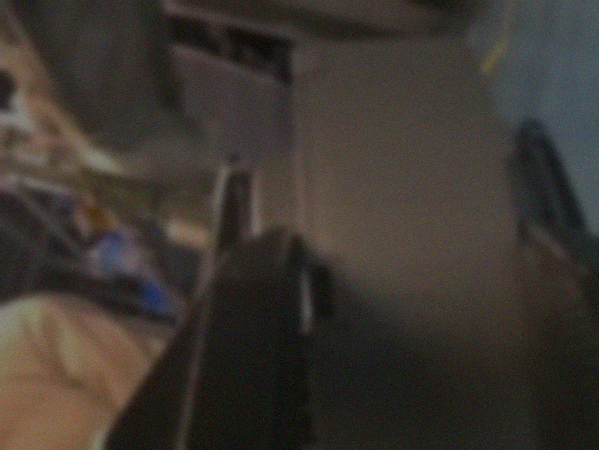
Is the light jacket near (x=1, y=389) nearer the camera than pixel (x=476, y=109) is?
no
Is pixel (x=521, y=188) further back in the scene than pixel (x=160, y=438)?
yes
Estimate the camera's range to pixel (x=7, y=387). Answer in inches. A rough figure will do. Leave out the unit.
47
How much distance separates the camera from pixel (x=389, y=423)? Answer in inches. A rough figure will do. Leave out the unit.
4
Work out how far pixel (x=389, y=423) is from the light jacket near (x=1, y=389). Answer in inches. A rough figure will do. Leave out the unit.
47
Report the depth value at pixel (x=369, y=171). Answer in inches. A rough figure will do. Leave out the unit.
4
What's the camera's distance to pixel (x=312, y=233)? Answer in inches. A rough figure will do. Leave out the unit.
4
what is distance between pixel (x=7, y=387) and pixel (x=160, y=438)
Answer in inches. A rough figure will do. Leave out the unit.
48
